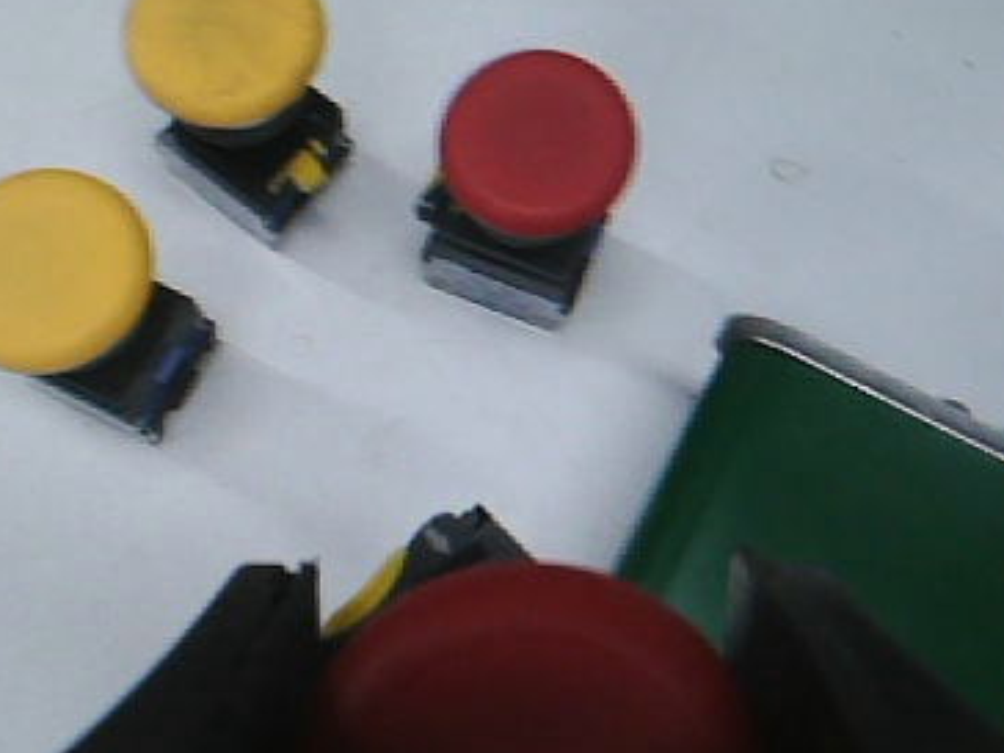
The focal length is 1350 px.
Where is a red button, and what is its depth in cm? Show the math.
Position in the image: (536, 131)
Edges: (442, 144), (635, 144)
Span in pixels = 635 − 442 = 193 px
Real span ≈ 3.7 cm
Distance from the camera = focal length × real span ÷ span in pixels = 1350 × 3.7 ÷ 193 = 25.9 cm
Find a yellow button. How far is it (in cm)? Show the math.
Position in the image: (48, 255)
Edges: (45, 169), (45, 370)
Span in pixels = 370 − 169 = 201 px
Real span ≈ 3.7 cm
Distance from the camera = focal length × real span ÷ span in pixels = 1350 × 3.7 ÷ 201 = 24.9 cm
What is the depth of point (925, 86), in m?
0.346
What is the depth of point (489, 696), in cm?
10.5
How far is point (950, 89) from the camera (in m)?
0.347
